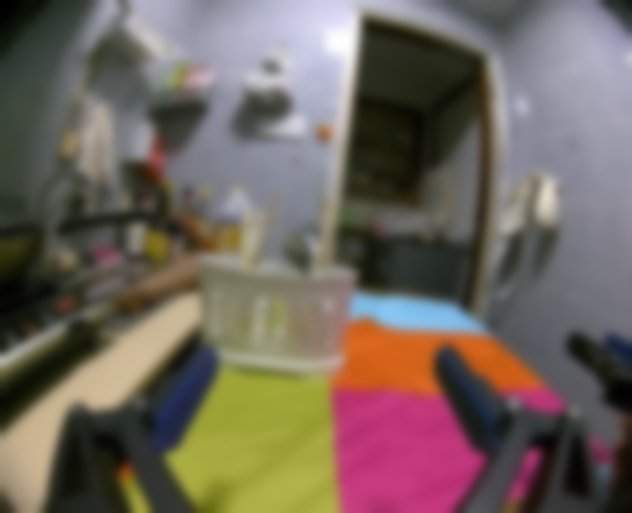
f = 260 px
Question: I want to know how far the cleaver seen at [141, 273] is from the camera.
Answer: 51.8 centimeters

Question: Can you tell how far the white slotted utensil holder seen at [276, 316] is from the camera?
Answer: 27.0 centimeters

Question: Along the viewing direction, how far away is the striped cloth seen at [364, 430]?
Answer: 19.9 centimeters

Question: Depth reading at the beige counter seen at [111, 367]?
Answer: 20.6 centimeters

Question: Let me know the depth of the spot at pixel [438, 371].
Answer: 9.8 centimeters

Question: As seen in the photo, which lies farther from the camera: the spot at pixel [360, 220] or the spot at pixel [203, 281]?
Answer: the spot at pixel [360, 220]

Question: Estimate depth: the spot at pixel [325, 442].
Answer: 18.0 centimeters

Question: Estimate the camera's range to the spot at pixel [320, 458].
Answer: 16.1 centimeters

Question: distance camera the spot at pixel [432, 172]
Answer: 178.0 centimeters

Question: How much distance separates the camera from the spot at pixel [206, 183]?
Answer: 88.4 centimeters

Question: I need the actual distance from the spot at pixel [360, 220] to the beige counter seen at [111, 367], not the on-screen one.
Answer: 210.3 centimeters

